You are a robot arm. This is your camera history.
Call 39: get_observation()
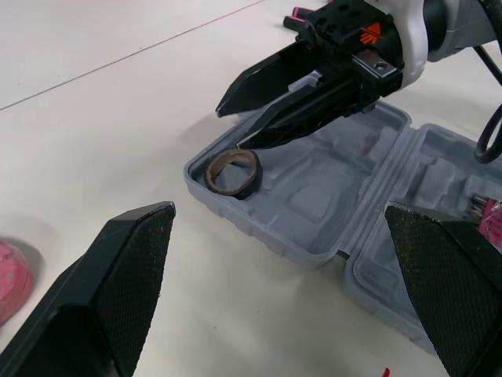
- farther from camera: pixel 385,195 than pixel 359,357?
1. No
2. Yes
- 2
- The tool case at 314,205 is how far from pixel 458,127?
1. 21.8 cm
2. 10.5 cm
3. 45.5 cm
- 1
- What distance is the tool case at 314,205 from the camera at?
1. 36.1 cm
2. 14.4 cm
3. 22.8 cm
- 3
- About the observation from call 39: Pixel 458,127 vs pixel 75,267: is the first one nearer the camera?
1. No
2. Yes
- 1
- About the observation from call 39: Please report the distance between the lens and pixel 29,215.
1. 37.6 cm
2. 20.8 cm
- 2
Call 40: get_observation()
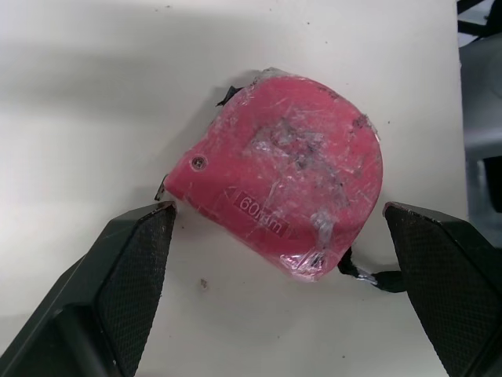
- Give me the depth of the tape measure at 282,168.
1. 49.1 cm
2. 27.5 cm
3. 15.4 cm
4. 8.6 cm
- 4
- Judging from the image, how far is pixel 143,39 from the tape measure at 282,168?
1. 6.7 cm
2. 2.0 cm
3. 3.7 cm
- 1
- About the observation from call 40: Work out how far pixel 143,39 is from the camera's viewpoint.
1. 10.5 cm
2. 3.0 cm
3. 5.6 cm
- 1
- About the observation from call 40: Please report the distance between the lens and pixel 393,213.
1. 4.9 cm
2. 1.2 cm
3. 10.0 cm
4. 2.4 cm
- 3
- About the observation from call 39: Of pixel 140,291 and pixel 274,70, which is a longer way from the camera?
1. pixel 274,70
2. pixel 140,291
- 1
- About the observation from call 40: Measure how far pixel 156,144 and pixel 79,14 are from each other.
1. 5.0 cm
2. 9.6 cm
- 1
